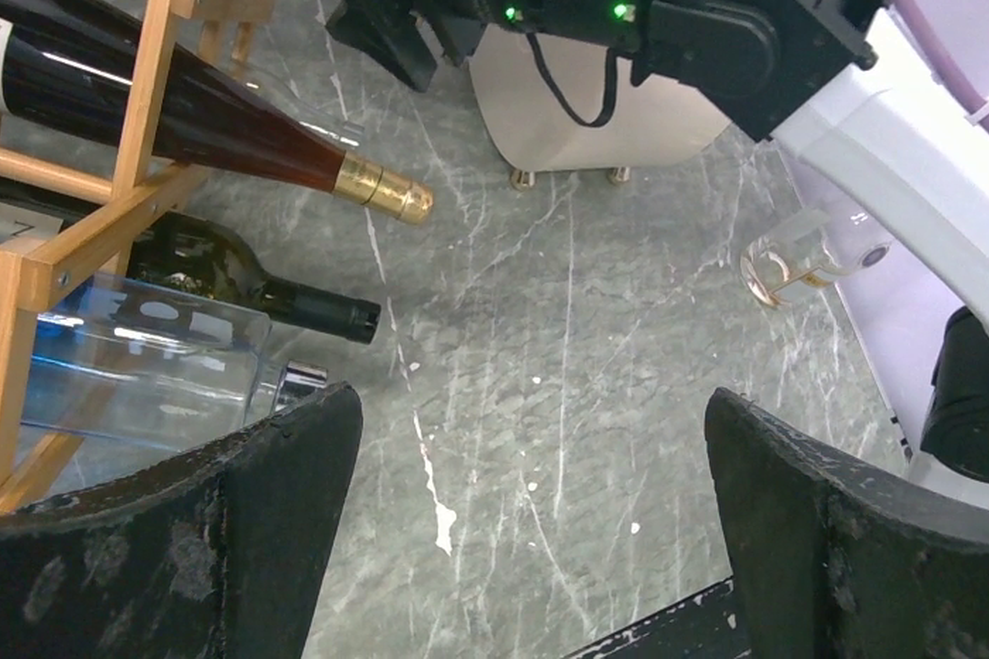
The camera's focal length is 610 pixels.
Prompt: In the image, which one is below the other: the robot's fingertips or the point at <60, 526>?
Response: the point at <60, 526>

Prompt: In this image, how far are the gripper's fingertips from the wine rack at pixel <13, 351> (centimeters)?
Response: 20.4 centimeters

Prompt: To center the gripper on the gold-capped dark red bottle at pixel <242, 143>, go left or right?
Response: left

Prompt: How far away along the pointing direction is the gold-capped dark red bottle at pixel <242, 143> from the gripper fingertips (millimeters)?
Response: 219 millimeters

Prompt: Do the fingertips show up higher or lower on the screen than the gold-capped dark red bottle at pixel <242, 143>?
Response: lower

